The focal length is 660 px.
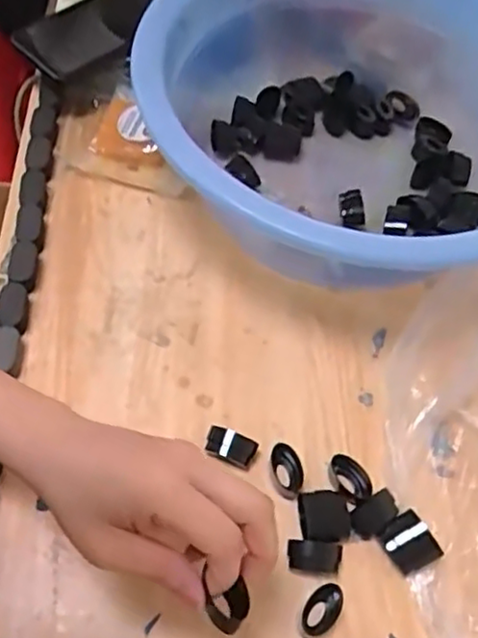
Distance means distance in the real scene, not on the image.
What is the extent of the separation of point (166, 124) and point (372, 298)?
207mm

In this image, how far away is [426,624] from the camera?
0.40m

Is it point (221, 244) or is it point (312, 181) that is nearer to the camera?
point (221, 244)

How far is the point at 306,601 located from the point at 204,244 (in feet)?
0.95

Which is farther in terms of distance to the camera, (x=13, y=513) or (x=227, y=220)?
(x=227, y=220)

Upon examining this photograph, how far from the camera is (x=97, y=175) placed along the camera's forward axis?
57.6cm

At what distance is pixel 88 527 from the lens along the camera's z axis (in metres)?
0.30

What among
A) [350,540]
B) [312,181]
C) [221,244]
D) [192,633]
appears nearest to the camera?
[192,633]

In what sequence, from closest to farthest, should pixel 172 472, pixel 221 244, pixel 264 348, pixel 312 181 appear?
1. pixel 172 472
2. pixel 264 348
3. pixel 221 244
4. pixel 312 181

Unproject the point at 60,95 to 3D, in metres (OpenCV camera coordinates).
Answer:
(-0.160, -0.196, 0.608)

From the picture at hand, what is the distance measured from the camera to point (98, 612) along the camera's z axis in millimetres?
377

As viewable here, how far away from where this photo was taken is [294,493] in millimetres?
426

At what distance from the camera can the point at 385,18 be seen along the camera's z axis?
2.179 feet

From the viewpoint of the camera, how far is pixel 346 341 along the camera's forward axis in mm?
516

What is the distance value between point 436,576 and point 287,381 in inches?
6.51

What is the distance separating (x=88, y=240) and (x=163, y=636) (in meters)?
0.31

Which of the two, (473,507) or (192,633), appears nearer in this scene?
(192,633)

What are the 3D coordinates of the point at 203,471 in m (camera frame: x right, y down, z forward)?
(-0.017, 0.071, 0.303)

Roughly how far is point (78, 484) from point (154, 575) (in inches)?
2.24

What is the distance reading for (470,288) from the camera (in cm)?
52.8

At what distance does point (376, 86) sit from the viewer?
67.0 cm

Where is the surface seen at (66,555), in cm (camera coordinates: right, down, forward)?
(-10.5, 14.5, 38.8)

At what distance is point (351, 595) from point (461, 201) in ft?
1.19
